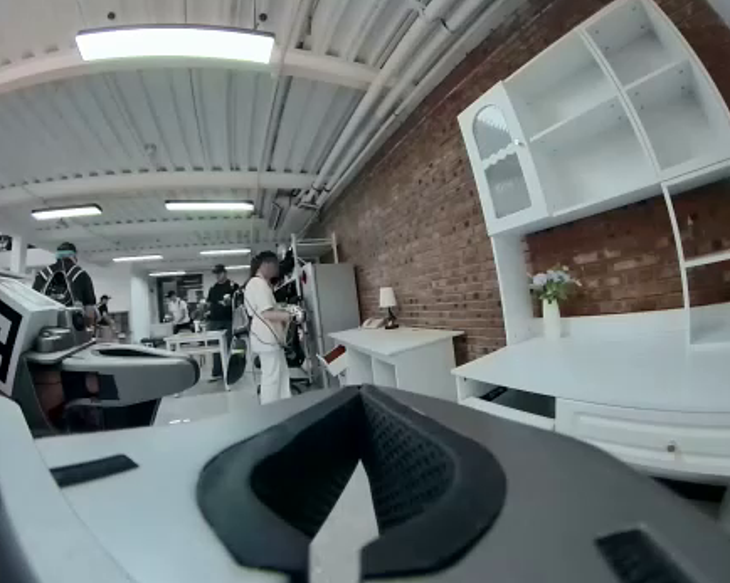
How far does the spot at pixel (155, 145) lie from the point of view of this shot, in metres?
Looks like 2.07 metres.
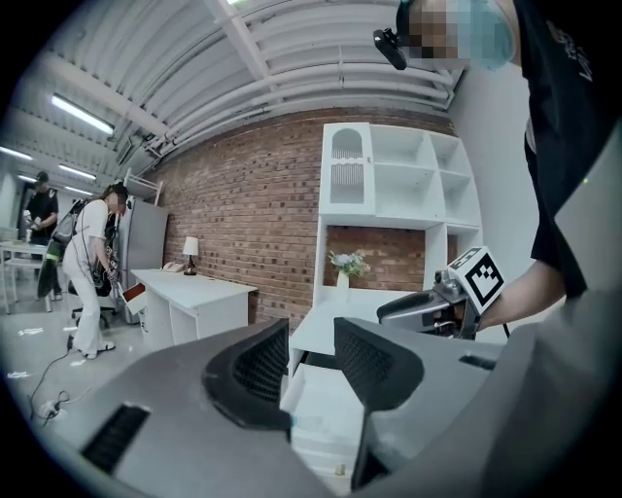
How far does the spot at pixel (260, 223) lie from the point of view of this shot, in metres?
Looks like 1.23 metres.
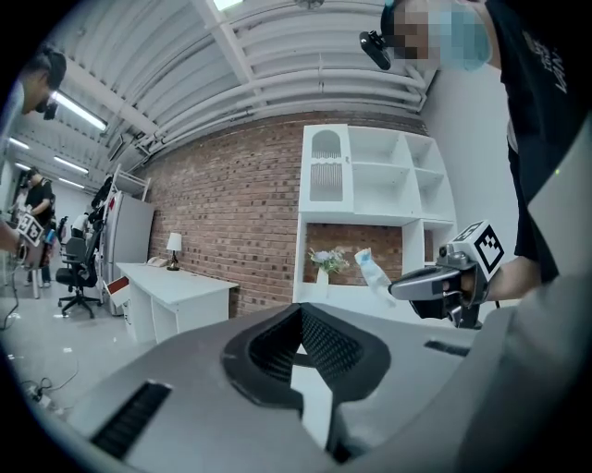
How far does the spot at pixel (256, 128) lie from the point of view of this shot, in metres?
Looks like 1.35 metres.
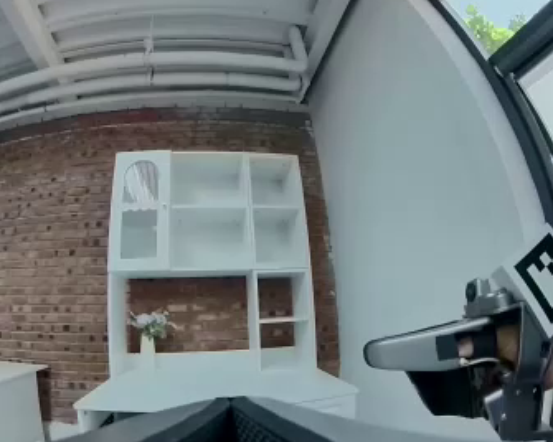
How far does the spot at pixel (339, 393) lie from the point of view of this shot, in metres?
Looks like 0.79 metres.
